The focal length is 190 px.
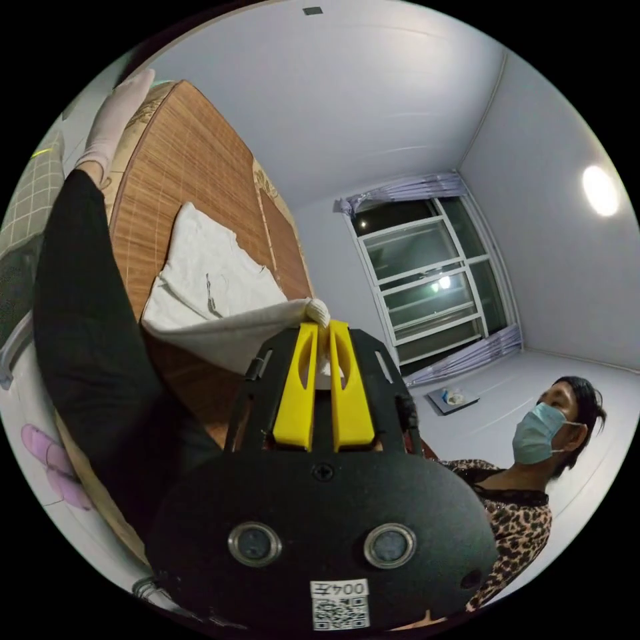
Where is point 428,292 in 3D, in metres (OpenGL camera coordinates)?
(1.617, 0.538, -2.616)

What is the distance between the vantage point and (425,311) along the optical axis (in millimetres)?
2633

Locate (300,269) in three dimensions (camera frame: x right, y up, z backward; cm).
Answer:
(-21.5, 53.4, -169.2)

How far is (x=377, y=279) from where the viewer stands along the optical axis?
273.0 cm

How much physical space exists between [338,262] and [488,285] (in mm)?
2529

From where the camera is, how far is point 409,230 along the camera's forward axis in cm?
263.5

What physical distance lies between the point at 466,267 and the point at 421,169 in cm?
182.0

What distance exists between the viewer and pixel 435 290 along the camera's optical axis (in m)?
2.59

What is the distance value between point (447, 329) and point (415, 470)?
3.16 metres

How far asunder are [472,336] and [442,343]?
1.871 ft

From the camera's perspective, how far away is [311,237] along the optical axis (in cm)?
284.8

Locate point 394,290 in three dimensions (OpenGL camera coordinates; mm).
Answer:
(1066, 555, -2687)

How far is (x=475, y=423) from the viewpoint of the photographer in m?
1.41

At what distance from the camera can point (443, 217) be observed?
246.0 cm

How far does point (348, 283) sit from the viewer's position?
108.02 inches

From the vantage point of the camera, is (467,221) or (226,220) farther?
(467,221)

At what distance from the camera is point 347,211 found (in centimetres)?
270.8

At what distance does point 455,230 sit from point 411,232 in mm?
809

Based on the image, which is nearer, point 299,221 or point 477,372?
point 477,372

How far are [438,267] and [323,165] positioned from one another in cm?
234.8

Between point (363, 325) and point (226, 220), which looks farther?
point (363, 325)
